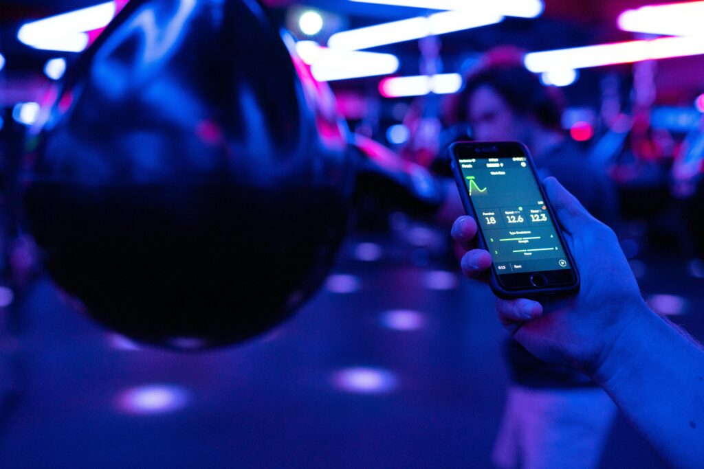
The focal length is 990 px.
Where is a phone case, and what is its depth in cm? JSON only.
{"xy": [482, 242], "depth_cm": 83.3}
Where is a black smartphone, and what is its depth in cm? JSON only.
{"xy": [514, 220], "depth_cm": 86.7}
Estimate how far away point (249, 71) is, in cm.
95.4
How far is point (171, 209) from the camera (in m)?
0.914
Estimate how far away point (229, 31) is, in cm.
95.5
